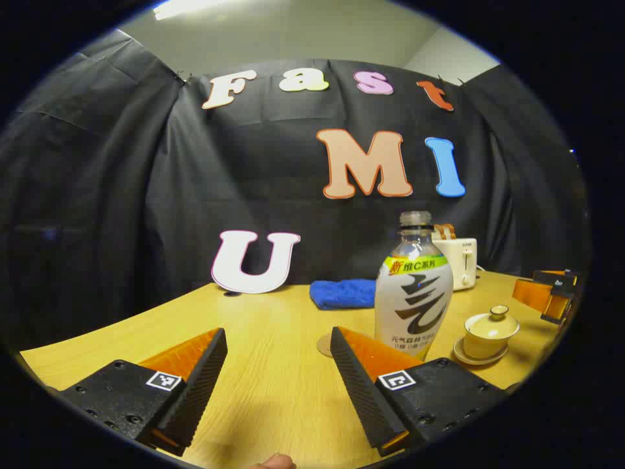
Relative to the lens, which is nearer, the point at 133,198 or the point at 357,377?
the point at 357,377

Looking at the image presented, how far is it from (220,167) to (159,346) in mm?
755

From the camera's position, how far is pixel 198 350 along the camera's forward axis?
0.285ft

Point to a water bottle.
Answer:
(414, 290)

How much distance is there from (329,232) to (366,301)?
1.231 feet

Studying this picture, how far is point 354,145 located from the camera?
0.77 meters

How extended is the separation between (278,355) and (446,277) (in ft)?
0.79

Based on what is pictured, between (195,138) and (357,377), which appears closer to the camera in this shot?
(357,377)

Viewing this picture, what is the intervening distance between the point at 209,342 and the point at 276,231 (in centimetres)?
67.4

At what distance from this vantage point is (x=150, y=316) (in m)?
0.31

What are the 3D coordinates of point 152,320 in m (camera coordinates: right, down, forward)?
(-0.319, 0.205, 0.298)

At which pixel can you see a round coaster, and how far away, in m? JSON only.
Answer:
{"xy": [323, 344], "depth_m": 0.273}

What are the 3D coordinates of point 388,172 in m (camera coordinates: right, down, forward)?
(0.315, -0.280, 0.767)

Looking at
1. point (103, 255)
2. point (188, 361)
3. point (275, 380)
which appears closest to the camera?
point (188, 361)

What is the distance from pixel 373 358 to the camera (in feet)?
0.30

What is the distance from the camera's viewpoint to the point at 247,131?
2.533 feet

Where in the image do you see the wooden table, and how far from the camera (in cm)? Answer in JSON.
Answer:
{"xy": [267, 391], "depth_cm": 16.0}

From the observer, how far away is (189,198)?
0.70m

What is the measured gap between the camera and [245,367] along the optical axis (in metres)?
0.20

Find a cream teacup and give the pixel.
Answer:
(490, 332)

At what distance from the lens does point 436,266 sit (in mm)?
150
